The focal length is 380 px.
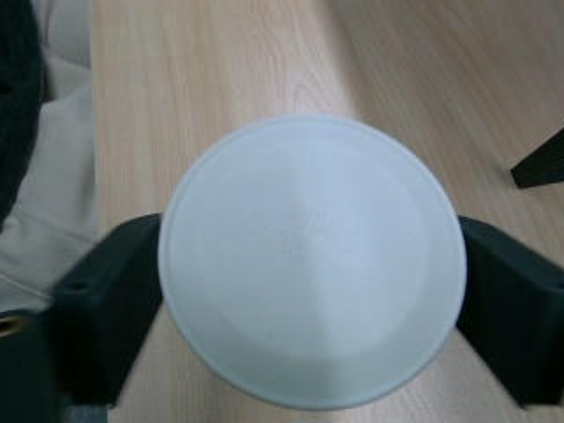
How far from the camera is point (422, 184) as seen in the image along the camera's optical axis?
85 millimetres

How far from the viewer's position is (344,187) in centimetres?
8.5

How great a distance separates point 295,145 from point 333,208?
1.7cm

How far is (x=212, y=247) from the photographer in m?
0.079

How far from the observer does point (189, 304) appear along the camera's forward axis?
2.99 inches

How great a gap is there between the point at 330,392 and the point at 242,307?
0.88 inches

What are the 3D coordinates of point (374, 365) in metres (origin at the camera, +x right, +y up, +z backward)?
(0.017, -0.029, -0.072)

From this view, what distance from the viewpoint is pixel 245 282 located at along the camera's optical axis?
7.7cm

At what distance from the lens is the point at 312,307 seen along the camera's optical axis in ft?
0.250

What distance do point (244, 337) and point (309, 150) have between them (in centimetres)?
4.2

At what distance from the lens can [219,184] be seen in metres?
0.084

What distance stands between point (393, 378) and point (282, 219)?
0.122ft

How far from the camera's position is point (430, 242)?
0.081m

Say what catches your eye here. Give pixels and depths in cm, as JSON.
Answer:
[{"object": "round lid", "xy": [309, 259], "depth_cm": 7.9}]

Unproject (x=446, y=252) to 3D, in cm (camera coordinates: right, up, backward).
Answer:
(3.4, -0.9, -8.1)
